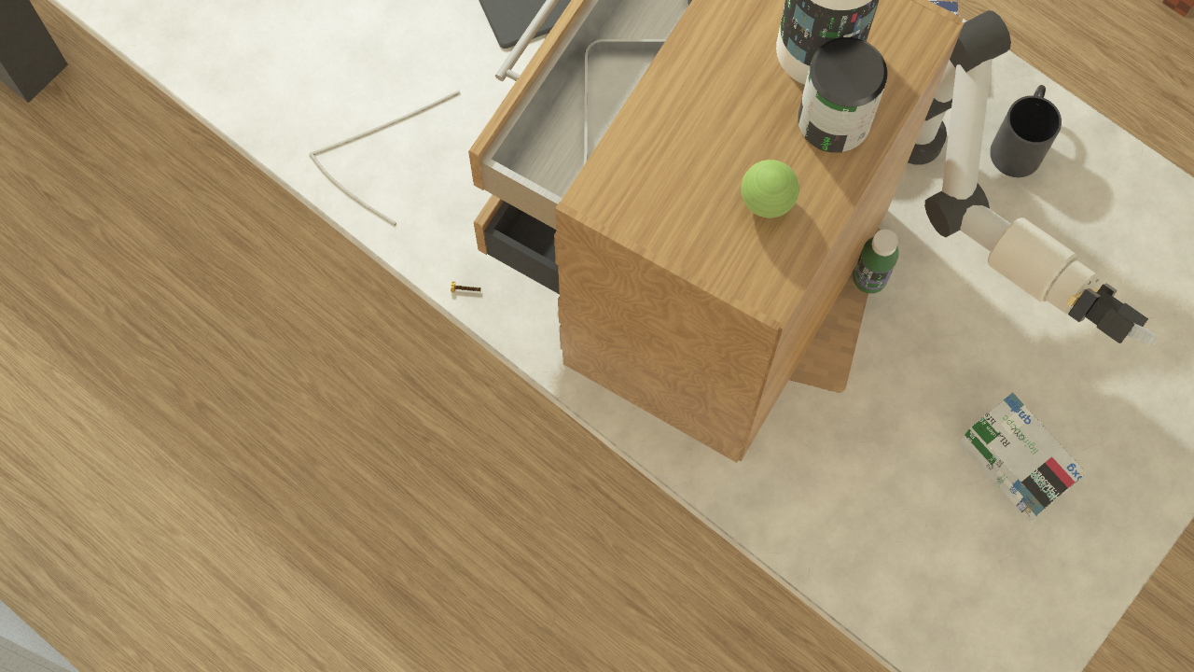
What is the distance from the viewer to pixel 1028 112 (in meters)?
2.227

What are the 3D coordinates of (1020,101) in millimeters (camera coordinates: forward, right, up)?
(2191, 539, 298)

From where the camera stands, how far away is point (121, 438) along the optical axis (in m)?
2.828

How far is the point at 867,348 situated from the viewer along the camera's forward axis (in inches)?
85.94

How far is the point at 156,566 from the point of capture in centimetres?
275.8

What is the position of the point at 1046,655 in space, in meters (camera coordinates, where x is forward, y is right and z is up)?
(2.056, 0.536, -0.381)

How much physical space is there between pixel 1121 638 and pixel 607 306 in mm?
1280

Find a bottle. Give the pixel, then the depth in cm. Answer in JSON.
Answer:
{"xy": [876, 262], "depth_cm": 211.8}

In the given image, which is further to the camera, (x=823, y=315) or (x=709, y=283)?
(x=823, y=315)

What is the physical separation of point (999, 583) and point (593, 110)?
769 mm

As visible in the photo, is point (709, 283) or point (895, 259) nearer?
point (709, 283)

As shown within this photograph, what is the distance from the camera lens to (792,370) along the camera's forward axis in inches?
83.91

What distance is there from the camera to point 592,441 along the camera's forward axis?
9.279ft

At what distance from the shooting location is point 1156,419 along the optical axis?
2153 mm

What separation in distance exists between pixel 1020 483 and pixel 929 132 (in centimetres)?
46.7

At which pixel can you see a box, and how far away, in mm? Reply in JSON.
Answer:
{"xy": [1021, 456], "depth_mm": 2061}

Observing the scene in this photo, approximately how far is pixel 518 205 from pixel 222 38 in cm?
72.0

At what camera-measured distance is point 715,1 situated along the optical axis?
178.6 centimetres
